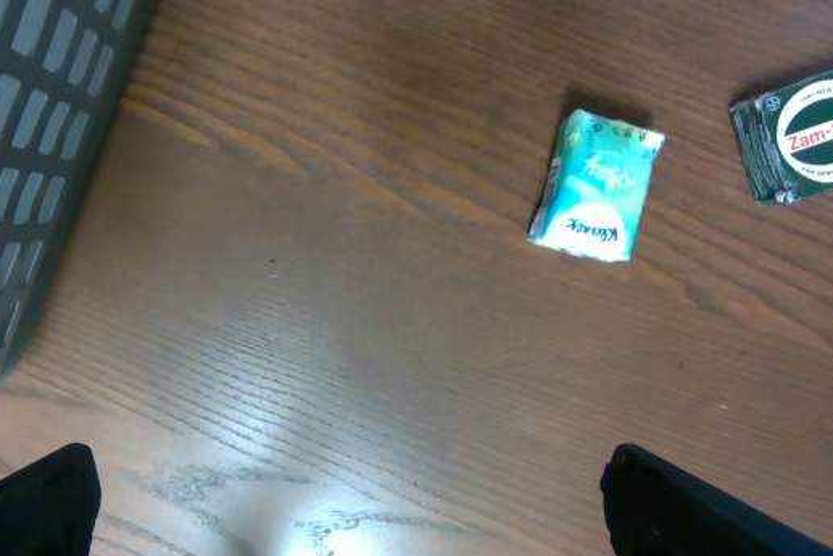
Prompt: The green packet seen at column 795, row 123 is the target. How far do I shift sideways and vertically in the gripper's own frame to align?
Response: 247 mm to the right, 30 mm up

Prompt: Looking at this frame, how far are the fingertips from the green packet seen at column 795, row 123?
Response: Roughly 337 mm

